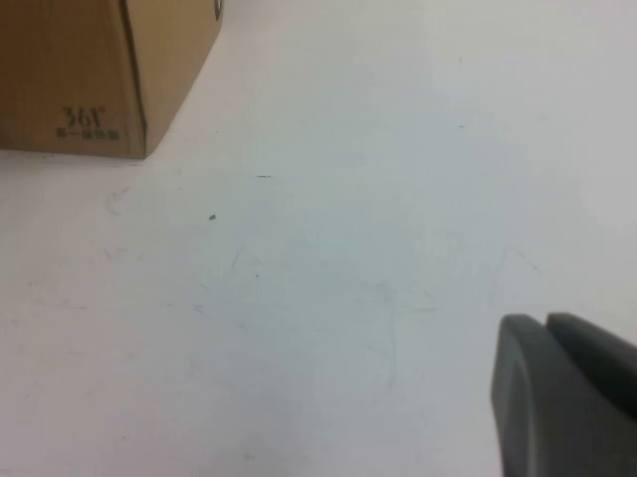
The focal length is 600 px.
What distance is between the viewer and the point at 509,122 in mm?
404

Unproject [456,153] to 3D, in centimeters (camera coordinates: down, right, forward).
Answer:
(-5.8, 9.2, 37.7)

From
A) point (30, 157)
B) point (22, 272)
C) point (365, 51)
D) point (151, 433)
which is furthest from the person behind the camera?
point (365, 51)

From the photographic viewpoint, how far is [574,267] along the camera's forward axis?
0.304m

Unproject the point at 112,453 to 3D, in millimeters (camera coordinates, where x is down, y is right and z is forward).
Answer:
(78, -74, 227)

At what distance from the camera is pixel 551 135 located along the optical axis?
0.393 meters

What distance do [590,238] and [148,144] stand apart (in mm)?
258

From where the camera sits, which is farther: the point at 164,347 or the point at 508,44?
the point at 508,44

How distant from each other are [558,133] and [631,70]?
123 mm

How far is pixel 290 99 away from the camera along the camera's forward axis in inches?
16.62

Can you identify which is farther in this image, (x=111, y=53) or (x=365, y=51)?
(x=365, y=51)

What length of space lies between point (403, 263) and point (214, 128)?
166mm

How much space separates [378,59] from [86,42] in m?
0.228

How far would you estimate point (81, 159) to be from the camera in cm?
36.5

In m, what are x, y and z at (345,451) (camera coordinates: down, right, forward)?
(0.079, 0.014, 0.229)

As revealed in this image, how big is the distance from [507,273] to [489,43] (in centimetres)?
26.7

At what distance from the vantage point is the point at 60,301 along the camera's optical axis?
282mm

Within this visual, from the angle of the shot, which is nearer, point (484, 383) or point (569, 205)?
point (484, 383)

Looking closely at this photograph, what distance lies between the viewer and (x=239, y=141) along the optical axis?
15.04 inches

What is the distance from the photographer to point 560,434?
0.242ft

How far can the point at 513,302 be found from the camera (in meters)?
0.286

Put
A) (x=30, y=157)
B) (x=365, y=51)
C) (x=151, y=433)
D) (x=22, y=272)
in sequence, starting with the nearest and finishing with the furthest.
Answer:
1. (x=151, y=433)
2. (x=22, y=272)
3. (x=30, y=157)
4. (x=365, y=51)

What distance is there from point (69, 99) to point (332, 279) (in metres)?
0.189
